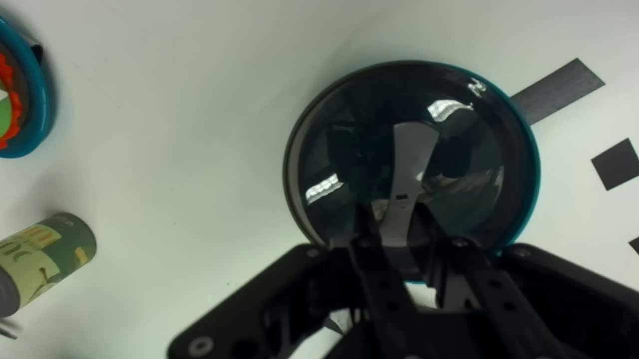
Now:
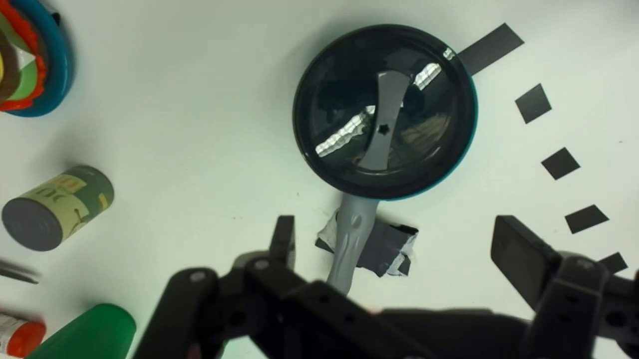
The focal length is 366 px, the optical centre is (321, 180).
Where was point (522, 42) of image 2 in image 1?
[602, 83]
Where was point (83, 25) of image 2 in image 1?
[65, 59]
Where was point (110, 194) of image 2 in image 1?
[91, 247]
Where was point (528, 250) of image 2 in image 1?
on the gripper
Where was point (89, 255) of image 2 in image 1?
[71, 311]
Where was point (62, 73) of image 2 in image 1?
[39, 112]
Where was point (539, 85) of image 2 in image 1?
[626, 140]
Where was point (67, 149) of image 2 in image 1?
[48, 195]
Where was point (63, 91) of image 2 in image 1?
[42, 131]
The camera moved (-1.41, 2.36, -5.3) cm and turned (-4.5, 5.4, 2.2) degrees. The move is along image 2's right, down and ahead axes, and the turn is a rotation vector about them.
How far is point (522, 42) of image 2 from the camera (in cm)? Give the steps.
In image 1: (602, 83)
Lens distortion: small
With the camera's turn undone = (602, 83) rotated by (4.5, -5.4, -2.2) degrees = (552, 49)
Disparity in x = 552 - 522 = 30 px
Pixels from centre = 552 - 321 = 231 px
Depth = (focal length * move right - pixels from centre * move ahead) / disparity = (366 * (-1.41) - 231 * (-5.3)) / 30 = (-516.06 - (-1224.3)) / 30 = 708.24 / 30 = 23.6 cm
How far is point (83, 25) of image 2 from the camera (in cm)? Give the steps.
In image 1: (65, 59)
Lens distortion: small
With the camera's turn undone = (65, 59) rotated by (4.5, -5.4, -2.2) degrees = (-5, 27)
Disparity in x = -5 - 83 = -88 px
Pixels from centre = -5 - 321 = -326 px
Depth = (focal length * move right - pixels from centre * move ahead) / disparity = (366 * (-1.41) - (-326) * (-5.3)) / (-88) = (-516.06 - 1727.8) / (-88) = -2243.86 / (-88) = 25.5 cm
